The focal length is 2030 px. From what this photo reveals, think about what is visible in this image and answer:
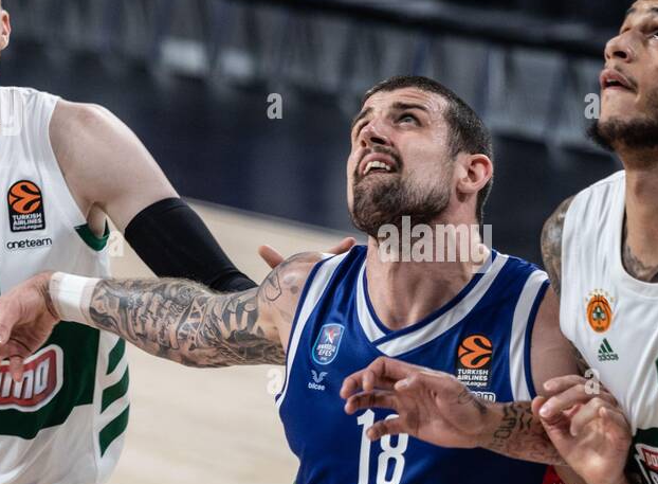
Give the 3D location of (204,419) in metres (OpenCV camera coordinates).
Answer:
(-0.47, 0.68, 7.76)

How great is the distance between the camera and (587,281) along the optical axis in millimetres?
3730

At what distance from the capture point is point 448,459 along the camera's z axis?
369 centimetres

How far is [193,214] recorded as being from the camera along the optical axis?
14.5 ft

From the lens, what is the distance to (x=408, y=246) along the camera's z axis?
12.4 ft

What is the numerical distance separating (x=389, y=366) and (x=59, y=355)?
3.49 feet

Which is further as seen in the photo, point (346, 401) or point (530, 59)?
point (530, 59)

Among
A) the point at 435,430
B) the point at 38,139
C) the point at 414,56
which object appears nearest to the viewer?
the point at 435,430

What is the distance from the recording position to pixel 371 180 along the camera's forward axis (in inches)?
147

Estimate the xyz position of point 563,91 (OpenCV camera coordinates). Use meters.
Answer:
(1.46, -0.94, 12.62)

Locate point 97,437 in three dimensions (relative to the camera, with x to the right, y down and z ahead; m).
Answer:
(-0.50, 0.42, 4.41)

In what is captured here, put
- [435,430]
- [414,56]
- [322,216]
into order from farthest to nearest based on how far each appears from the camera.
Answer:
[414,56]
[322,216]
[435,430]

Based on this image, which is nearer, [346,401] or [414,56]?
[346,401]

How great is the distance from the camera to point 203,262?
431 centimetres

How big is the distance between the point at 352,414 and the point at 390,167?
461mm

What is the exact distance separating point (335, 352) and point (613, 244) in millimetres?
556

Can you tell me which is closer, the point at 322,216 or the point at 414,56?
the point at 322,216

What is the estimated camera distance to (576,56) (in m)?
11.7

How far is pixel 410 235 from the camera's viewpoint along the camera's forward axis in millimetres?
3759

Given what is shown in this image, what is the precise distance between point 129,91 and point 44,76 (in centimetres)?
71

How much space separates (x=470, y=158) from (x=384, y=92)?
205 mm

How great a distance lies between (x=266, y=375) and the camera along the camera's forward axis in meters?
8.34

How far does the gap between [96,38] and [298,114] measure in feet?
9.12
